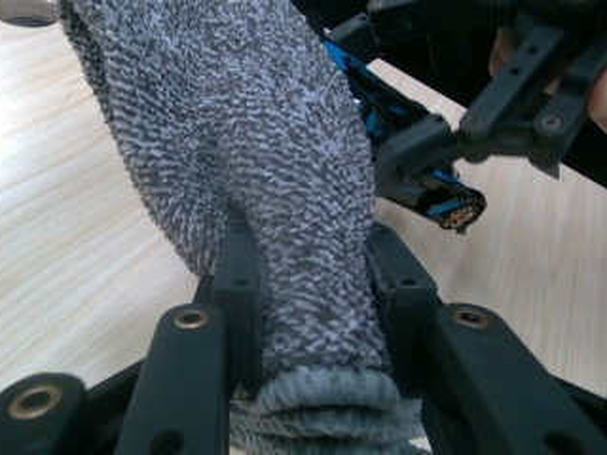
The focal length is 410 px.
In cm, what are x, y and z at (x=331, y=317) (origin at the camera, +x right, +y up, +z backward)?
(0.5, -1.8, -8.2)

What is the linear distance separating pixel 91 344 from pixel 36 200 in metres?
0.089

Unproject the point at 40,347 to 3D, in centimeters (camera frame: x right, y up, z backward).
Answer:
(-11.2, -5.1, -16.5)

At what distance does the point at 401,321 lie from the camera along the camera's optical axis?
8.0 cm

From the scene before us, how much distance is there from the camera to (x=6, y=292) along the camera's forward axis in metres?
0.173

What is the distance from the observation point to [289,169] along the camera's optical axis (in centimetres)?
9.7

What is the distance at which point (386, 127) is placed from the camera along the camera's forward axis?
0.173m

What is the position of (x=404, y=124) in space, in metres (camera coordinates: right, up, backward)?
(0.043, 0.044, -0.179)

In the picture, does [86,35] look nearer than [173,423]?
No

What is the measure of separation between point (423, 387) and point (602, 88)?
12.3cm

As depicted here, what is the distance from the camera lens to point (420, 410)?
83mm

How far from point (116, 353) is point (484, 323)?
0.515 feet

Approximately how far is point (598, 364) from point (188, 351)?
0.303 m

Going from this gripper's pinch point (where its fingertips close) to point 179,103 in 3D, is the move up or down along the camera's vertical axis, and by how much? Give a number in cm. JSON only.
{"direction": "up", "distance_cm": 4.0}

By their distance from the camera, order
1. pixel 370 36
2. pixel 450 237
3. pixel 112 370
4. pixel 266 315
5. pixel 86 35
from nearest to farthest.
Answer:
pixel 266 315 < pixel 86 35 < pixel 112 370 < pixel 370 36 < pixel 450 237

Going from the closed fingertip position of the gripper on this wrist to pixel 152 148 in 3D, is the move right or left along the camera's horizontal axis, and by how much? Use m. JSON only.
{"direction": "left", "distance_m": 0.038}

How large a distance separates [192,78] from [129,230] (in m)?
0.133

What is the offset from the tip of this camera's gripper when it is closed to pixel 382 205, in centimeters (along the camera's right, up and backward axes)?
(5.6, 2.3, -18.8)

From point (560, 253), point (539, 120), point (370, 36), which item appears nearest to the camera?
point (539, 120)

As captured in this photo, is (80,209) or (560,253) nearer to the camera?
(80,209)

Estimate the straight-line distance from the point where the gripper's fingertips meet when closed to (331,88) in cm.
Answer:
4.8

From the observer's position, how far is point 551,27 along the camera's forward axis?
6.17 inches

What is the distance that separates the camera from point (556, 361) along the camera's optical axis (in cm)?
26.4

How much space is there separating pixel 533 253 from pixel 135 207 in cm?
29.0

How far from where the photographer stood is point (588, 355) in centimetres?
27.8

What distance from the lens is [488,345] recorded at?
0.219 feet
